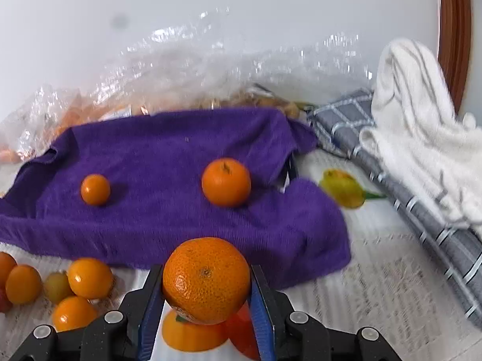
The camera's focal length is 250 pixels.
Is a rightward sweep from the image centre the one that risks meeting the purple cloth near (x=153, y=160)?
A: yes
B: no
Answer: B
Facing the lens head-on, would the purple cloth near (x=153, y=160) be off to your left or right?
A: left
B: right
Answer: B
